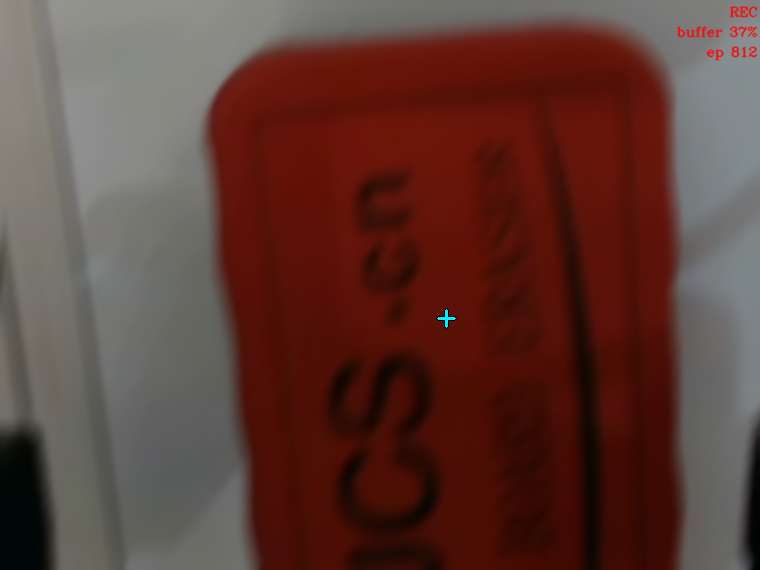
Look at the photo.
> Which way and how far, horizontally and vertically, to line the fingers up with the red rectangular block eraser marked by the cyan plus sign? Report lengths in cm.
right: 0.6 centimeters, up: 1.8 centimeters
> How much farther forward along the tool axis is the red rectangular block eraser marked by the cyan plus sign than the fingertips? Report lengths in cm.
0.6 centimeters
